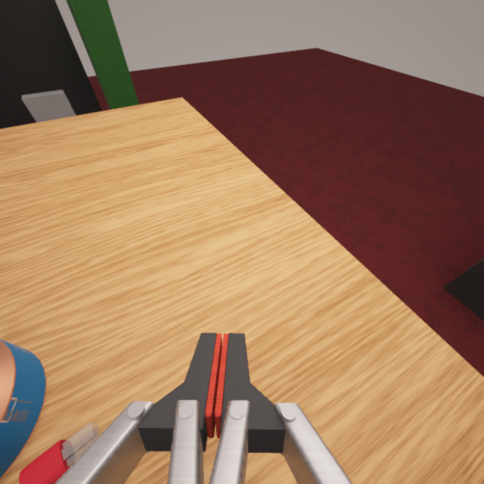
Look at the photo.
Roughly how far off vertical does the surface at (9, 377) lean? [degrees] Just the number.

44

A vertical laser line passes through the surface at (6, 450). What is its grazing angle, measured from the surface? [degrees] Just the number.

0

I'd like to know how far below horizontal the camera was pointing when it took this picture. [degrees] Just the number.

50

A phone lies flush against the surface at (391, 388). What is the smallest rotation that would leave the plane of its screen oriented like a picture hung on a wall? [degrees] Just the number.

90

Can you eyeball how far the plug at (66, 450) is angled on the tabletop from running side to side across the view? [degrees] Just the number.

39

